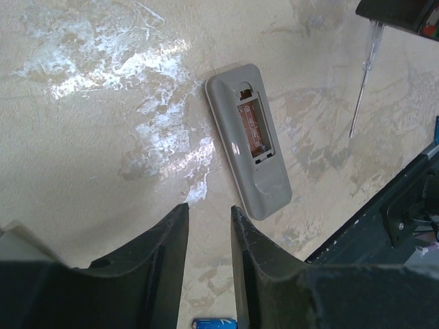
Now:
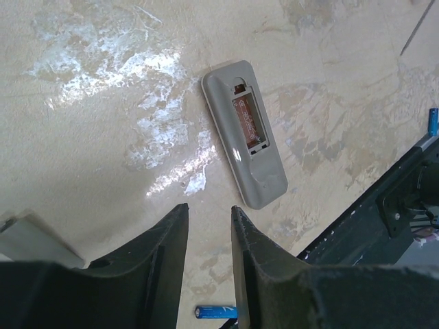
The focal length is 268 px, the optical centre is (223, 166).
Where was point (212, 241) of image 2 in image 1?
[211, 252]
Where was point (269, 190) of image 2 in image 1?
[273, 200]
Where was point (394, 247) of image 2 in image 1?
[396, 257]
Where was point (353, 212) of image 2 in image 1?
[357, 221]
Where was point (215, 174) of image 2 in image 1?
[217, 183]
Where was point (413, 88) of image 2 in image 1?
[423, 93]
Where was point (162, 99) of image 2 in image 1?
[162, 103]
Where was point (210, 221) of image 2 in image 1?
[210, 232]
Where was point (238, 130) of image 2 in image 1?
[242, 138]
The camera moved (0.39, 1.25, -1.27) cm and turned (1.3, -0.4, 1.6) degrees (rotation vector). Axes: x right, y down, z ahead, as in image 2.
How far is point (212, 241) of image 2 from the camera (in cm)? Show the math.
In image 1: (211, 252)
Lens distortion: small
With the camera's turn undone = (211, 252) rotated by (-1.3, 0.4, -1.6) degrees = (215, 259)
Parallax in y = 259 - 241 = 18 px
Pixels from centre = 259 - 166 = 93 px
Depth = (focal length × move down - pixels from centre × move ahead) / parallax = (268 × 1.25 - 93 × (-1.27)) / 18 = (335 - (-118.11)) / 18 = 453.11 / 18 = 25.2 cm
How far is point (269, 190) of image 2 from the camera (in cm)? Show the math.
In image 1: (273, 200)
Lens distortion: small
With the camera's turn undone = (273, 200) rotated by (-1.3, 0.4, -1.6) degrees = (276, 205)
Parallax in y = 205 - 190 = 15 px
Pixels from centre = 205 - 166 = 39 px
Depth = (focal length × move down - pixels from centre × move ahead) / parallax = (268 × 1.25 - 39 × (-1.27)) / 15 = (335 - (-49.53)) / 15 = 384.53 / 15 = 25.6 cm
